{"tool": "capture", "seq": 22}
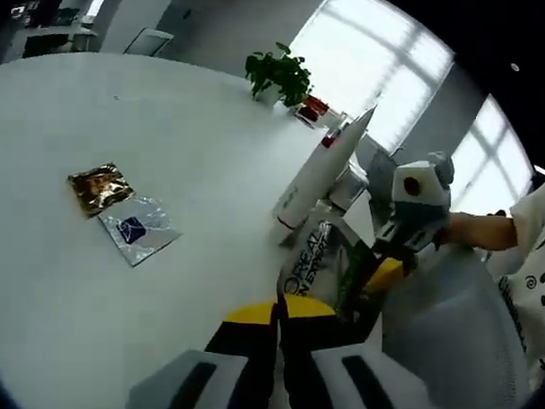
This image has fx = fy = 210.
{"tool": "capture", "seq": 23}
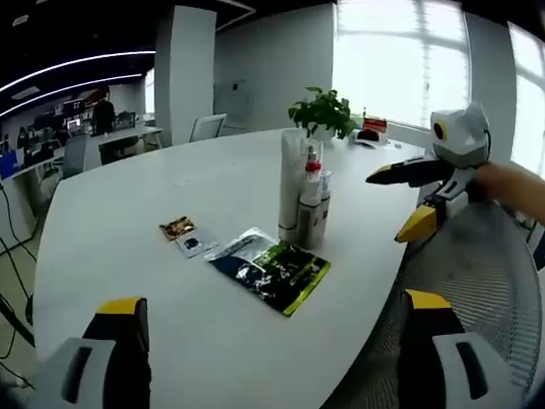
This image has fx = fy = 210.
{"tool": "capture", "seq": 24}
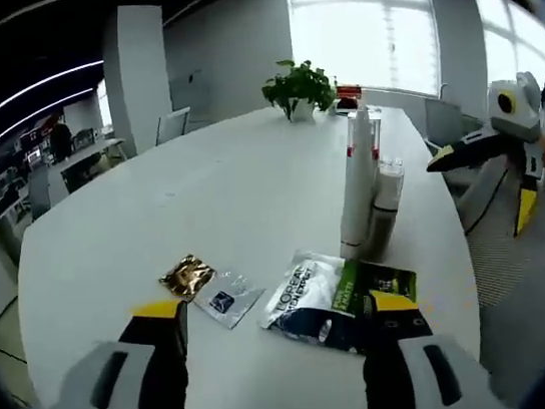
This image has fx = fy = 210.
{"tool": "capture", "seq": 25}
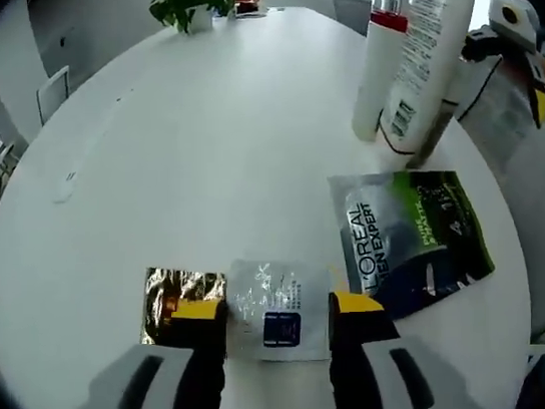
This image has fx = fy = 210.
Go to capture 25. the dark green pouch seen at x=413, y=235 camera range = 134mm
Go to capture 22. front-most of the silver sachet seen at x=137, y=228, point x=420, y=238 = The silver sachet seen at x=137, y=228
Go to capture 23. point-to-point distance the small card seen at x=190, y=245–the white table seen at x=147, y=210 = 190mm
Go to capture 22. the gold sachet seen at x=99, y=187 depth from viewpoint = 159mm
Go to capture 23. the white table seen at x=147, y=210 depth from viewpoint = 434mm
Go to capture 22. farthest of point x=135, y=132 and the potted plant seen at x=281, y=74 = The potted plant seen at x=281, y=74
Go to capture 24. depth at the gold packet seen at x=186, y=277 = 245mm
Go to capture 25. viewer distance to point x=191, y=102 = 249mm
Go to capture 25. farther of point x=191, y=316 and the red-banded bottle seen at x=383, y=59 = The red-banded bottle seen at x=383, y=59
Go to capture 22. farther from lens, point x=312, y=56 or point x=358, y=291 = Point x=312, y=56
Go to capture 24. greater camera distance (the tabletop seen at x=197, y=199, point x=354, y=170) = The tabletop seen at x=197, y=199
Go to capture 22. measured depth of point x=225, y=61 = 2220mm
